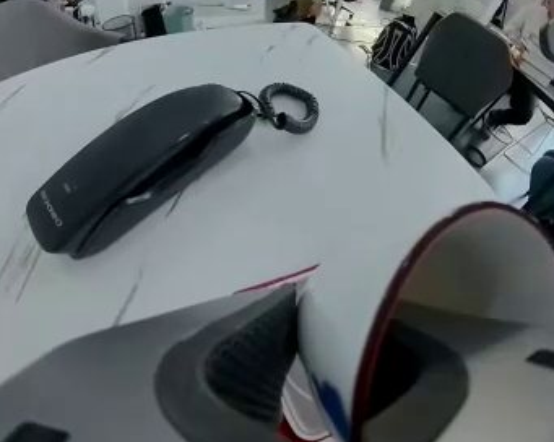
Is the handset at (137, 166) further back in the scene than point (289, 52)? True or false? false
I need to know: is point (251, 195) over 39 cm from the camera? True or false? false
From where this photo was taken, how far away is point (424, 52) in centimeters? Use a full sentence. Measured from the camera, point (424, 52) is 86.3 cm away.
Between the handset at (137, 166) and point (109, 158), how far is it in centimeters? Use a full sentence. The real-world distance between point (109, 158) and the handset at (137, 166) is approximately 2.1 cm.
